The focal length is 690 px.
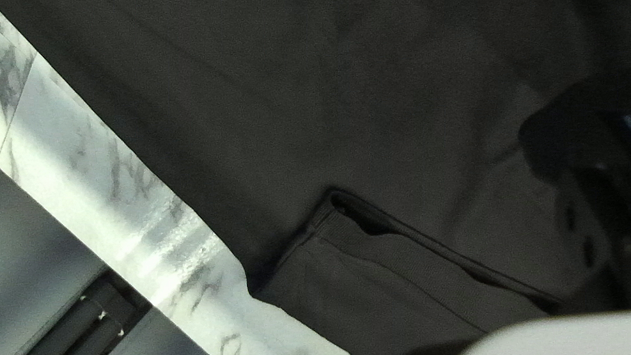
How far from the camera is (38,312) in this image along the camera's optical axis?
0.581 metres

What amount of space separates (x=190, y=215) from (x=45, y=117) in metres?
0.130

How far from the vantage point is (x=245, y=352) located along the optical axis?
1.895 feet

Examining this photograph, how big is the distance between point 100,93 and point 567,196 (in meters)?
0.370

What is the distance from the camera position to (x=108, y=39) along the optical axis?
414 millimetres

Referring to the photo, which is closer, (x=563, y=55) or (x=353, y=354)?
(x=563, y=55)

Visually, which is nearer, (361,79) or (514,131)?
(514,131)

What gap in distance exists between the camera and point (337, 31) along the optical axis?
1.086ft

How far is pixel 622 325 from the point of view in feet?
0.249

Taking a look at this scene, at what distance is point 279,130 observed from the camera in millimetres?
391

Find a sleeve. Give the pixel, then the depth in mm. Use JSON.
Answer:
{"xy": [394, 272], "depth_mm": 410}

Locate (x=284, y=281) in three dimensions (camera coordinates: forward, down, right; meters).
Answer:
(0.446, 0.066, -0.019)

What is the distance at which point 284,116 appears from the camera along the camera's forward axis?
0.382 meters

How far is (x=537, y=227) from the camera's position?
0.343 m

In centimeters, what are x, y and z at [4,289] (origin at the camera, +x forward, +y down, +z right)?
(57.8, 9.1, -25.4)

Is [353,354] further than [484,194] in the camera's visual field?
Yes

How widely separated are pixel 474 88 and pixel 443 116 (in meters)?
0.024

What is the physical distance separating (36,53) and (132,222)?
14.5cm
